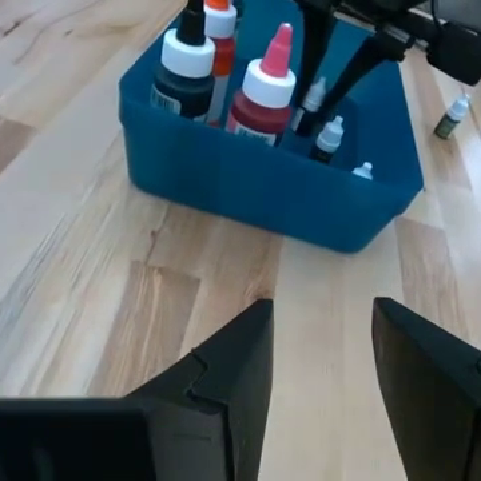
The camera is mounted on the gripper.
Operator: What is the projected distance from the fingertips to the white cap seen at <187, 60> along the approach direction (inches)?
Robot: 5.9 in
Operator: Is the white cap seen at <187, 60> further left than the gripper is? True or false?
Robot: true
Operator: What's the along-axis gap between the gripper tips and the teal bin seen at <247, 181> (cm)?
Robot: 16.5 cm
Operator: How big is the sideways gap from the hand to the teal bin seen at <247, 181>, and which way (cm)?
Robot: 3.5 cm to the left
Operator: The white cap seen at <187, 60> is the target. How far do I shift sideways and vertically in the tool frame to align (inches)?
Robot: 2.5 in to the left; 2.7 in up
